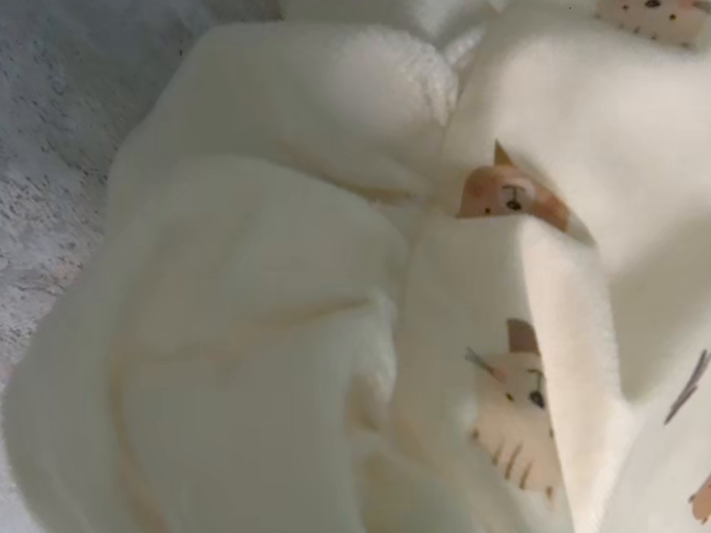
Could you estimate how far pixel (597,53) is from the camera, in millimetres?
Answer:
roughly 141 millimetres
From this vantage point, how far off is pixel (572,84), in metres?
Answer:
roughly 0.139 metres
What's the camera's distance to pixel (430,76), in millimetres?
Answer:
roughly 131 millimetres
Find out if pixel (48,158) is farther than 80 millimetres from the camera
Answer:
yep
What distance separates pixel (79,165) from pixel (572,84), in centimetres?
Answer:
roughly 13.4 centimetres
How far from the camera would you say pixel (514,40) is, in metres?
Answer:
roughly 0.139 metres
